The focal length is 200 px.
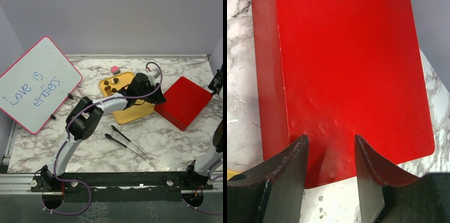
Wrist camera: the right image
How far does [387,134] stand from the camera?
0.675ft

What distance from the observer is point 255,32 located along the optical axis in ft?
0.68

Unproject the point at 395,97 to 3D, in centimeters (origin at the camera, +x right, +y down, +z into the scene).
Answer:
(6.4, -1.5, 22.4)

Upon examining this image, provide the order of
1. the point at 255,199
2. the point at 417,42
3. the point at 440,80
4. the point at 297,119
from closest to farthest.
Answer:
1. the point at 255,199
2. the point at 297,119
3. the point at 417,42
4. the point at 440,80

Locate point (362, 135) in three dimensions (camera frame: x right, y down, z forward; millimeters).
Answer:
(22, 22, 186)

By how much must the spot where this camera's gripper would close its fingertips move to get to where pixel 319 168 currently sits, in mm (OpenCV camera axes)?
(-9, 23, 5)

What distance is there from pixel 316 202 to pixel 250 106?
0.408 ft

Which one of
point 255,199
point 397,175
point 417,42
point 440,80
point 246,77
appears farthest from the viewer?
point 440,80

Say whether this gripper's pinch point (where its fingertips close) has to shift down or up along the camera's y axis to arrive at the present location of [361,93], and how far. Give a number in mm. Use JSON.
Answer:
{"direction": "up", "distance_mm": 38}

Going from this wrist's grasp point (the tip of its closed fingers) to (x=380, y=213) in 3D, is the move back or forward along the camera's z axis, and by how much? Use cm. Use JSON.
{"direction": "back", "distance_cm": 9.1}

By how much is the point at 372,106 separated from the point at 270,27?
0.12 meters

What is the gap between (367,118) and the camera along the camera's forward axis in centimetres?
19.4

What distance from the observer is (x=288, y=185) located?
8.9 centimetres

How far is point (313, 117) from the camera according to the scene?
161 mm

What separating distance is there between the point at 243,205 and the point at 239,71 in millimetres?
176

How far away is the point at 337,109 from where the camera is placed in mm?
176

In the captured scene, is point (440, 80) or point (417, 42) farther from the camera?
point (440, 80)

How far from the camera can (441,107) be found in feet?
1.44

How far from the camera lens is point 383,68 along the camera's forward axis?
0.22m

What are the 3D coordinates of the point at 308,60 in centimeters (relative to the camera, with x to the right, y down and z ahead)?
(-2.5, -4.3, 16.9)

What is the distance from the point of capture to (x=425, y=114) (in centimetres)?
25.3

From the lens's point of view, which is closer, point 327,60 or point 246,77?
point 327,60

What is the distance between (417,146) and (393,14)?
0.17 metres

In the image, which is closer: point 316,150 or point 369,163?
point 369,163

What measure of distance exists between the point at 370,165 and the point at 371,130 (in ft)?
0.35

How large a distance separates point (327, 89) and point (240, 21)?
4.93 inches

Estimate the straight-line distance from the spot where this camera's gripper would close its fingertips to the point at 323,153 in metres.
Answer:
0.02
